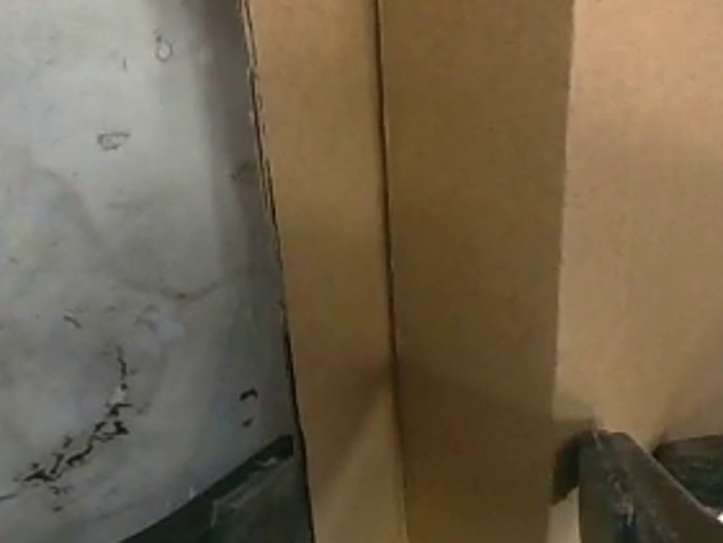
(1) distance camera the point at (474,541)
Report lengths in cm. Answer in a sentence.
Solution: The point at (474,541) appears at a camera distance of 15.7 cm.
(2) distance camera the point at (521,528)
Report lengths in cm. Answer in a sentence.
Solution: The point at (521,528) appears at a camera distance of 14.9 cm.
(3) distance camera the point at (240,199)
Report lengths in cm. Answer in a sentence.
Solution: The point at (240,199) appears at a camera distance of 13.0 cm.
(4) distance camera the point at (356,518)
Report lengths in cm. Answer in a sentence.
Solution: The point at (356,518) appears at a camera distance of 15.3 cm.
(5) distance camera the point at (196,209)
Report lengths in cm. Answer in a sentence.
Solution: The point at (196,209) appears at a camera distance of 12.6 cm.
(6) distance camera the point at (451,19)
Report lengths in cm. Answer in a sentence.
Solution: The point at (451,19) appears at a camera distance of 12.2 cm.
